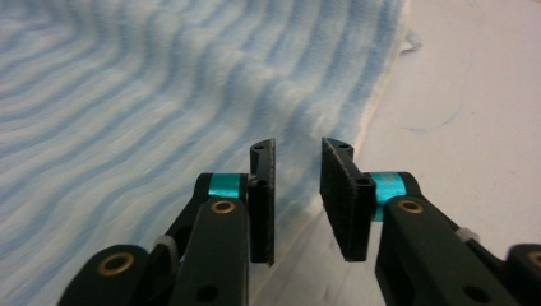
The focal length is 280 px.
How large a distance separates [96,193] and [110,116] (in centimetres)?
4.3

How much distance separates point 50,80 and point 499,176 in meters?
0.245

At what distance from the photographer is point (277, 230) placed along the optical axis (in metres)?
0.116

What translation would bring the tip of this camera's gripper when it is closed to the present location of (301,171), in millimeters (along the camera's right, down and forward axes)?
(5, -1, 6)

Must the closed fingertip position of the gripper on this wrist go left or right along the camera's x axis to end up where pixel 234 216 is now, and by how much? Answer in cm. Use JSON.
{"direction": "left", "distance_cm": 1.7}

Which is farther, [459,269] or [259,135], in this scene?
[259,135]

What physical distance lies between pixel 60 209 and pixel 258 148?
0.291 feet

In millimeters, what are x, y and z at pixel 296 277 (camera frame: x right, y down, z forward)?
(11, 49, 109)

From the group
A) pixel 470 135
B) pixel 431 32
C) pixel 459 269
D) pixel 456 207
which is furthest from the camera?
pixel 431 32

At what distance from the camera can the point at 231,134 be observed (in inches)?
5.36

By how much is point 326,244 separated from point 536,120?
0.509ft

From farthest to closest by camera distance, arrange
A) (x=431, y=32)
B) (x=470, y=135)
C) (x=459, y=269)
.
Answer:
1. (x=431, y=32)
2. (x=470, y=135)
3. (x=459, y=269)

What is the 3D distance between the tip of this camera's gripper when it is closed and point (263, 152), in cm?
2.5

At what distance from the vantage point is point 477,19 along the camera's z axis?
0.217m

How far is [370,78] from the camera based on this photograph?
0.535 ft

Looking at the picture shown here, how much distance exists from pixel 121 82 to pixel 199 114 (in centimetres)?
5.3

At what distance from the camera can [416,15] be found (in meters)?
0.213

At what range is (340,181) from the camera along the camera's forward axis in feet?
0.274

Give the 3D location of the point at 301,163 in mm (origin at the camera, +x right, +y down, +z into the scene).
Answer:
(14, 4, 121)

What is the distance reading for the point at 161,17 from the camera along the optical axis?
0.167m

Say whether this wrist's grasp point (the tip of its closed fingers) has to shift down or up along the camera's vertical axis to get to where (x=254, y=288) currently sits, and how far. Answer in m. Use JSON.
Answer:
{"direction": "down", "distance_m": 0.043}

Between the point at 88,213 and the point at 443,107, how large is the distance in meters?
0.193

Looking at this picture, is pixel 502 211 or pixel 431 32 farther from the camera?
pixel 431 32

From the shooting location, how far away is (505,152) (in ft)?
0.493

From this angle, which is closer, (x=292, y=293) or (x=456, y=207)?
(x=292, y=293)

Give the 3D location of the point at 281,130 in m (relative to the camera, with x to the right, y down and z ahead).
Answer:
(0.006, -0.011, 0.132)

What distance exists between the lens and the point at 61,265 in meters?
0.104
